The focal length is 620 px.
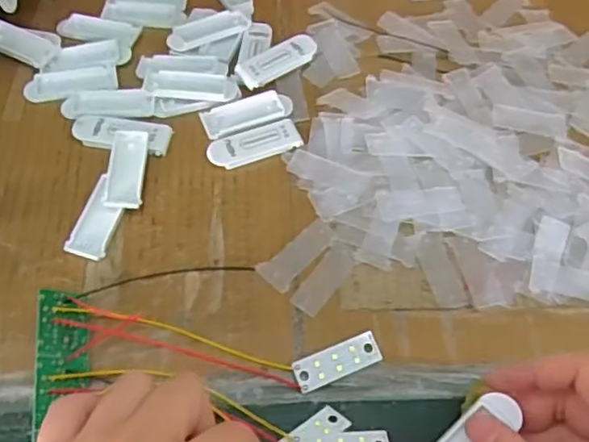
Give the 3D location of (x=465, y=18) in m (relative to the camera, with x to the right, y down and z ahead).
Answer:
(0.127, -0.152, 0.467)

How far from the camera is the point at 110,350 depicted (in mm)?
315

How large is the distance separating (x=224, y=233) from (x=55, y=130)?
12.6 centimetres

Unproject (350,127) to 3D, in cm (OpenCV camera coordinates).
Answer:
(3.4, -5.7, 38.0)

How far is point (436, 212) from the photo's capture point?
1.182ft

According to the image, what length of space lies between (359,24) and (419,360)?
248 millimetres

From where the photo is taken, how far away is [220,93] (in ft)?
1.306

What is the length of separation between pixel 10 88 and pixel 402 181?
0.255 meters

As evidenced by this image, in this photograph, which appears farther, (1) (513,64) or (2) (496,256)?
(1) (513,64)

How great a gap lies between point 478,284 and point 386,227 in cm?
6.0

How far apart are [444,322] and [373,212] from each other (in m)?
0.074

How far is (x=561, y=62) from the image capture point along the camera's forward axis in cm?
44.6

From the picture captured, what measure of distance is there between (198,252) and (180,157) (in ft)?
0.211

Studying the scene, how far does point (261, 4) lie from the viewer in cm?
46.8

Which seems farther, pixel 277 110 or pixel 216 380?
pixel 277 110

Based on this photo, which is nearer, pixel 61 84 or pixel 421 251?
pixel 421 251

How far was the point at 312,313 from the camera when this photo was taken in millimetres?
337

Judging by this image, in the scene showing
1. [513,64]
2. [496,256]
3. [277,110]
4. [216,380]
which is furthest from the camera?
[513,64]

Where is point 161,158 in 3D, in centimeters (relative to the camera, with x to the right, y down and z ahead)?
(-8.0, -3.8, 37.7)

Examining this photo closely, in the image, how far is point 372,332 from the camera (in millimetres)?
332

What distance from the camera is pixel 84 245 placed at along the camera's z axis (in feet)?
1.124

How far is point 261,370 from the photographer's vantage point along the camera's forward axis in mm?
319

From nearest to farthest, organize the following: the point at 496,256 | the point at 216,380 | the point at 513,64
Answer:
the point at 216,380, the point at 496,256, the point at 513,64
